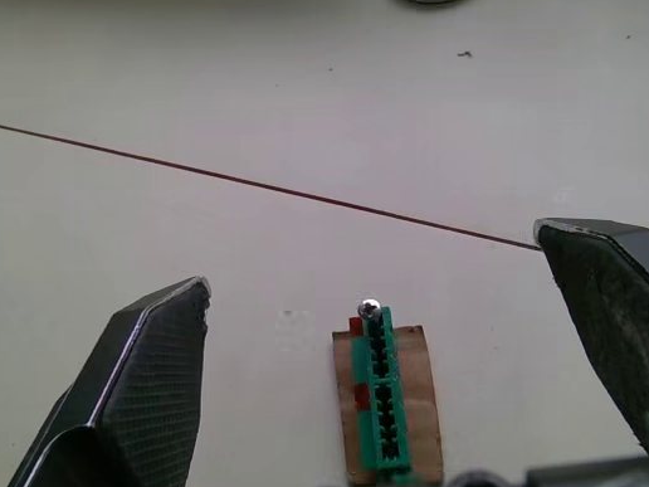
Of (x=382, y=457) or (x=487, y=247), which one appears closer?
(x=382, y=457)

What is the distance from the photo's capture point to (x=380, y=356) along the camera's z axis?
165mm

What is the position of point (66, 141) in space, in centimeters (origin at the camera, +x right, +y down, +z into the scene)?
(-15.1, -5.9, 28.5)

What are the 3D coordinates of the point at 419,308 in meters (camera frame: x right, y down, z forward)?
(0.037, 0.026, 0.192)

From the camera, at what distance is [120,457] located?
6.1 cm

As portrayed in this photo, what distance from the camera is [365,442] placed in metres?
0.160

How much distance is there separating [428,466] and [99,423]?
0.393 ft

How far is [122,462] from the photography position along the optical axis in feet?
0.202

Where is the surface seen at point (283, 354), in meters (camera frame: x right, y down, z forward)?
(-0.016, 0.043, 0.188)

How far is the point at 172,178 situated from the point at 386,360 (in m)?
0.155

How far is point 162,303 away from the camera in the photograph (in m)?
0.084

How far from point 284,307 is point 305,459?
0.195 ft

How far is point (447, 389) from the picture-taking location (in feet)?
0.566

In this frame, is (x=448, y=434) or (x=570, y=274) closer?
(x=570, y=274)

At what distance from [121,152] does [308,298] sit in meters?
0.148

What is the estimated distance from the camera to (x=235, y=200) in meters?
0.242

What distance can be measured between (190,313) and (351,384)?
9.4 centimetres

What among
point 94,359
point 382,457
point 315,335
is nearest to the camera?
point 94,359

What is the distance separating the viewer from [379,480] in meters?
0.155

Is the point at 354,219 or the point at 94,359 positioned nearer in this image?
the point at 94,359

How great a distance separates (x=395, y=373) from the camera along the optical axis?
0.161m

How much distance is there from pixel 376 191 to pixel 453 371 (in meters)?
0.090

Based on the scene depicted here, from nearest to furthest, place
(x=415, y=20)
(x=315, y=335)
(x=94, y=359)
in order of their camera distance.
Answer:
(x=94, y=359) → (x=315, y=335) → (x=415, y=20)
